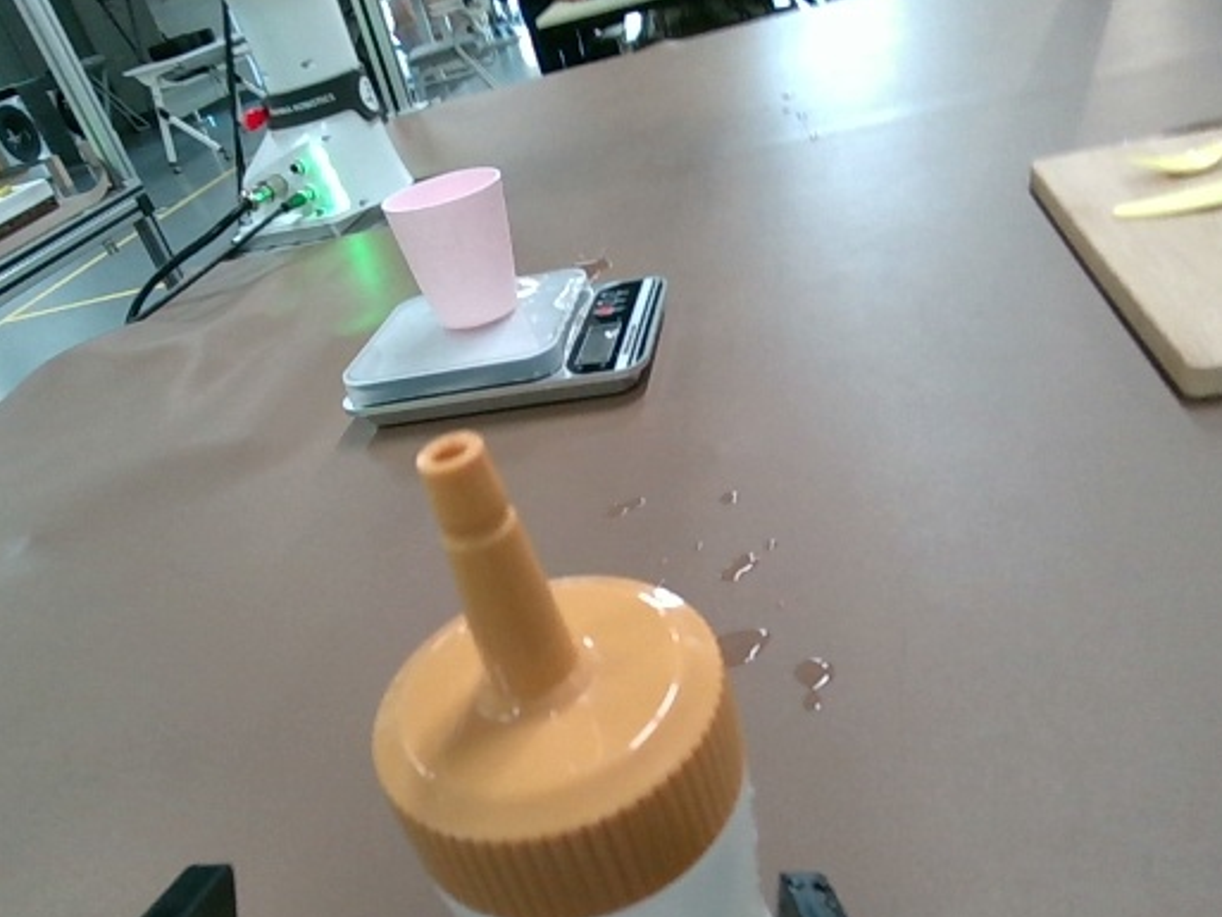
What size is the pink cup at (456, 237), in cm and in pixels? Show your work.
True size ≈ 10.2 cm
Edge pixels: (436, 176), (485, 323)
Size in pixels = √((485 - 436)² + (323 - 176)²) = 155 px
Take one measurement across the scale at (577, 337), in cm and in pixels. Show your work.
True size ≈ 20.2 cm
Edge pixels: (350, 364), (662, 321)
Size in pixels = √((662 - 350)² + (364 - 321)²) = 315 px
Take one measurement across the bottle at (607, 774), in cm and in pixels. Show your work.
True size ≈ 4.7 cm
Edge pixels: (395, 810), (740, 752)
Size in pixels = √((740 - 395)² + (810 - 752)²) = 350 px
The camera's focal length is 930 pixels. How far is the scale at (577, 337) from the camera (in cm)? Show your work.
Distance = focal length · true size / size in pixels = 930 · 20.2 / 315 = 59.6 cm
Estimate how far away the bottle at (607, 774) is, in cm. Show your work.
Distance = focal length · true size / size in pixels = 930 · 4.7 / 350 = 12.5 cm
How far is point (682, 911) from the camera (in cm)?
12.7
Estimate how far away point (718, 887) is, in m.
0.130
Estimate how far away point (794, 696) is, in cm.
33.2
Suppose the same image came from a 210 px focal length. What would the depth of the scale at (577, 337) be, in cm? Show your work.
Distance = focal length · true size / size in pixels = 210 · 20.2 / 315 = 13.5 cm
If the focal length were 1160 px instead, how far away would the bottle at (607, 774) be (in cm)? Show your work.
Distance = focal length · true size / size in pixels = 1160 · 4.7 / 350 = 15.6 cm
